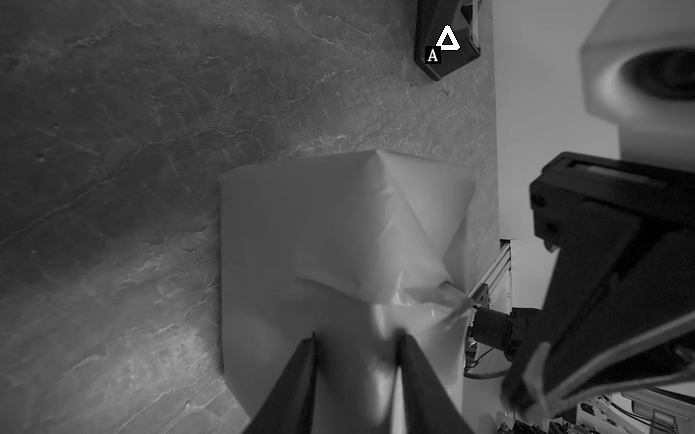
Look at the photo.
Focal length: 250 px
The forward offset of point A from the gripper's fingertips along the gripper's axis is 294 mm.
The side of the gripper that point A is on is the right.
